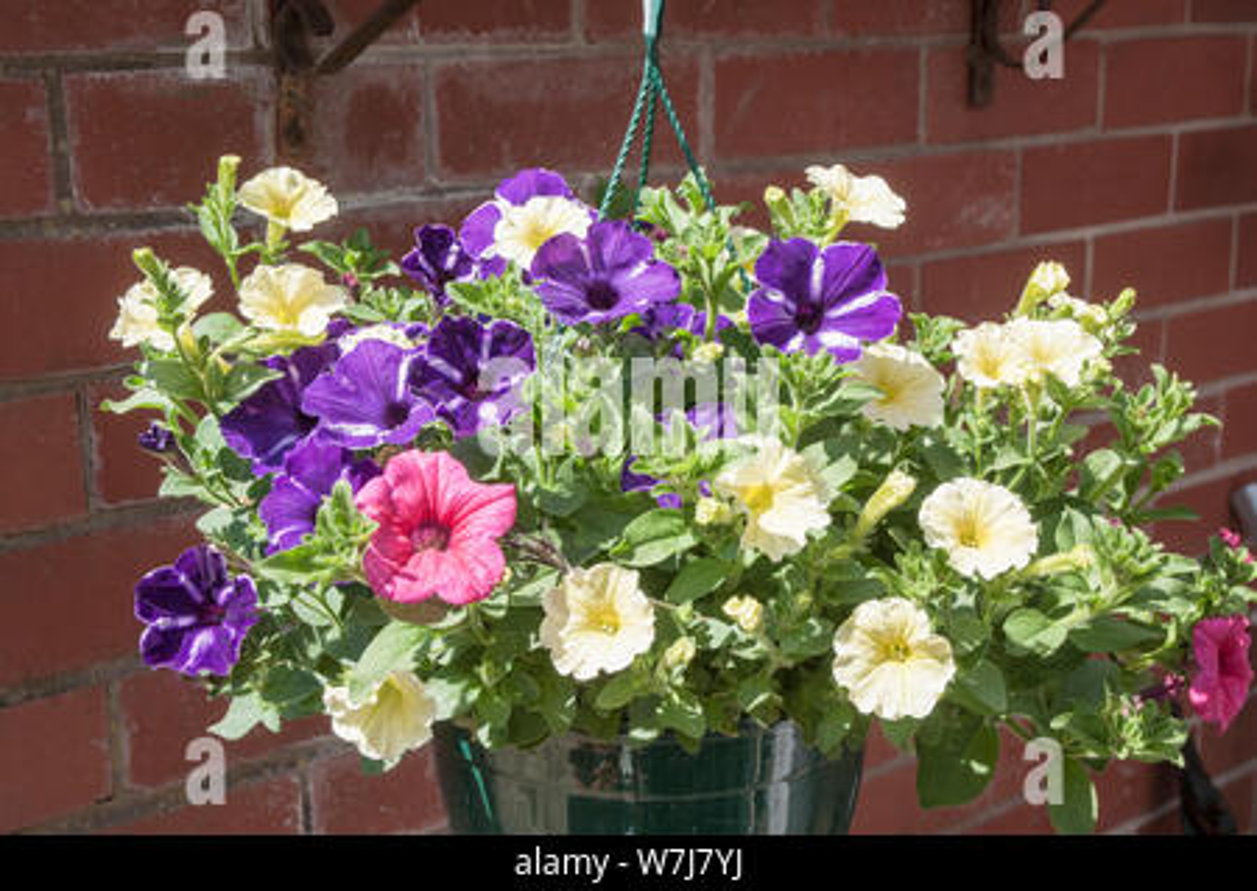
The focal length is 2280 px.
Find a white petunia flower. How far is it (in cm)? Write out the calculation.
Location: (892, 660)
Edges: (853, 613), (931, 710)
Size in pixels = √((931 − 853)² + (710 − 613)²) = 124 px
Real size ≈ 6.5 cm
Depth = focal length × real size / size in pixels = 2280 × 6.5 / 124 = 119.5 cm
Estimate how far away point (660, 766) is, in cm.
126.0
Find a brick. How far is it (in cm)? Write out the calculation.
Location: (548, 113)
Edges: (439, 121), (694, 101)
Size in pixels = √((694 − 439)² + (121 − 101)²) = 256 px
Real size ≈ 18.9 cm
Depth = focal length × real size / size in pixels = 2280 × 18.9 / 256 = 168.3 cm
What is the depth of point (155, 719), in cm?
159.7
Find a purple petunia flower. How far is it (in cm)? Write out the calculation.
Location: (822, 297)
Edges: (755, 291), (900, 308)
Size in pixels = √((900 − 755)² + (308 − 291)²) = 146 px
Real size ≈ 8.0 cm
Depth = focal length × real size / size in pixels = 2280 × 8.0 / 146 = 124.9 cm
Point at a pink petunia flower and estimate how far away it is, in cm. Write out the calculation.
Location: (434, 532)
Edges: (389, 462), (481, 599)
Size in pixels = √((481 − 389)² + (599 − 462)²) = 165 px
Real size ≈ 8.3 cm
Depth = focal length × real size / size in pixels = 2280 × 8.3 / 165 = 114.7 cm
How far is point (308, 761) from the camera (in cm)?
168.6
